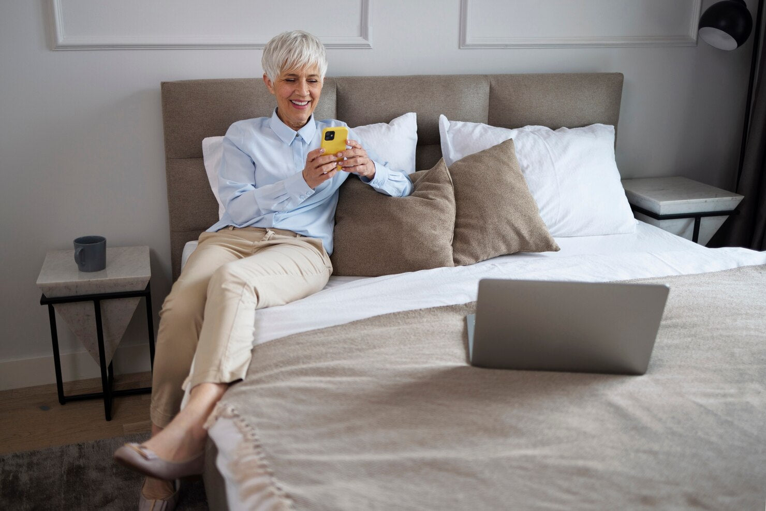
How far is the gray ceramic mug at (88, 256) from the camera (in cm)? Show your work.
Opposite edges: (89, 235), (89, 272)
Physical span ≈ 13.0 cm
Apparent span = 272 - 235 = 37 px
Focal length ≈ 650 px
Depth = focal length * physical span / apparent span = 650 * 13.0 / 37 = 228.4 cm
